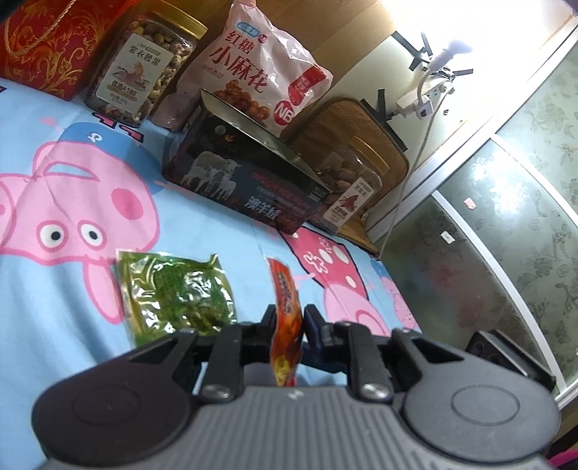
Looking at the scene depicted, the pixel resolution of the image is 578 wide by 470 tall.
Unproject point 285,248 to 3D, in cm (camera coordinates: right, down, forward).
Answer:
(-1.2, 0.0, 33.6)

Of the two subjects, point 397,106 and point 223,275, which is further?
point 397,106

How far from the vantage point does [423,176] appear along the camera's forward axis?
716mm

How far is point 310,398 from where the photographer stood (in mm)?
55

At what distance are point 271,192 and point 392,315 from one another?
1.032 feet

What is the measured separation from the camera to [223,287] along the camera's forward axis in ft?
0.623

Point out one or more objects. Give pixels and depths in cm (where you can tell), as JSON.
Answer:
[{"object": "red snack packet", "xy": [287, 317]}, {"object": "bedsheet", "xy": [216, 231], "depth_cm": 25.6}, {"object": "green packet", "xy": [177, 296], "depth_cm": 15.3}]

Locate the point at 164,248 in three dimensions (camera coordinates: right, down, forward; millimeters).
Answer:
(-99, 0, 187)

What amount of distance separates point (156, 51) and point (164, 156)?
12.9 cm

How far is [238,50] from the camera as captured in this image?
0.295 m

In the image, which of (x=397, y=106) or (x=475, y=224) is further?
(x=475, y=224)

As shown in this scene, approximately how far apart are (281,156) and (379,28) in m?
0.378

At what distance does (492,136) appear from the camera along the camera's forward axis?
0.580m

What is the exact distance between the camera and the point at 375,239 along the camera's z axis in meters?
0.786

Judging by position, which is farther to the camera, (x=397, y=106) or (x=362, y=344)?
(x=397, y=106)

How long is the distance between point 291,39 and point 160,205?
1.142ft

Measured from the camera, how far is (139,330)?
4.91 inches

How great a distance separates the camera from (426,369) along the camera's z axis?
2.49 inches
